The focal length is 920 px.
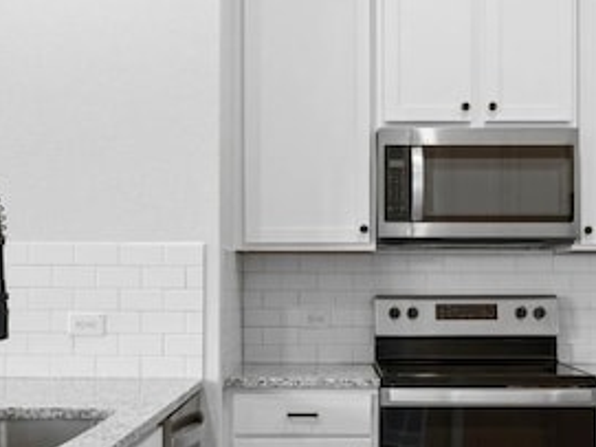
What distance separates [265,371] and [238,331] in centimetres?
25

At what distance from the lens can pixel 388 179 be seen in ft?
11.0

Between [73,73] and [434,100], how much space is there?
1275mm

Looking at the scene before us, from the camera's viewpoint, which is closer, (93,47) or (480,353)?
(93,47)

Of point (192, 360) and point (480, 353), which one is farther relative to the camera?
point (480, 353)

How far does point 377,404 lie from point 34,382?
1.13 metres

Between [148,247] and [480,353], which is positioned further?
[480,353]

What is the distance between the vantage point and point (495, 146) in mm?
3370

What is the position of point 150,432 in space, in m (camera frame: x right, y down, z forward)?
(-0.37, 0.52, 2.30)

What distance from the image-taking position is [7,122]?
3.10m

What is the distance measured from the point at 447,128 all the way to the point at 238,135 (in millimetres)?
764

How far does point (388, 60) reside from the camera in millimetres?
3419

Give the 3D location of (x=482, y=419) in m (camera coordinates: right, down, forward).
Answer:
(0.63, 0.67, 3.10)

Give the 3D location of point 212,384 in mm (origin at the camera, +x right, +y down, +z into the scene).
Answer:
(-283, 534, 3044)

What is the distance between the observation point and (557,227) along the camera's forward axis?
3.36 meters

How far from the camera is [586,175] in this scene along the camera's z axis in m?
3.46

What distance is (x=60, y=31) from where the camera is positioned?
10.2 ft

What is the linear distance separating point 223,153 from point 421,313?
1.10 meters

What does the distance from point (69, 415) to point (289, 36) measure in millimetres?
1713

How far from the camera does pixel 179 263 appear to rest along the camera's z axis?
9.97 feet

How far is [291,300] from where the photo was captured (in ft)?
12.3
